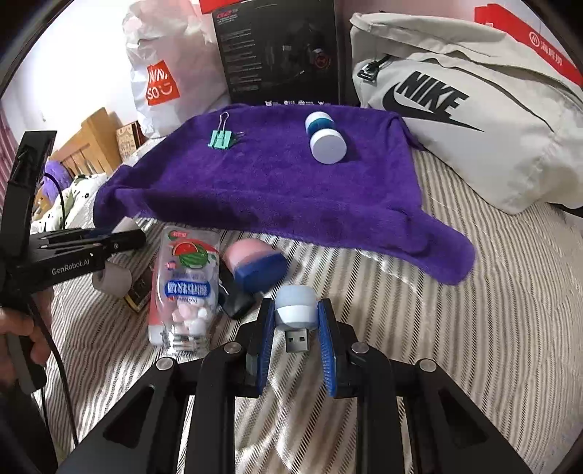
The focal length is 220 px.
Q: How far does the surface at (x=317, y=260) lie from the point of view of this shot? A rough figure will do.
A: Around 160 mm
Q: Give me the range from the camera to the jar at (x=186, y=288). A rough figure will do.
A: Around 117 mm
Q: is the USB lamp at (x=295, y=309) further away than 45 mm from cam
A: Yes
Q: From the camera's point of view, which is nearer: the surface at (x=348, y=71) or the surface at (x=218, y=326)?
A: The surface at (x=218, y=326)
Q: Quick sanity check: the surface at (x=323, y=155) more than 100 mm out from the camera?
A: Yes
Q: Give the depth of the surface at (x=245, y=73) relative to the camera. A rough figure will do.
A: Around 303 mm
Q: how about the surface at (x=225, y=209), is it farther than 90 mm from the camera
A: Yes
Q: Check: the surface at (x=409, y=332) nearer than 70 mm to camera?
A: No
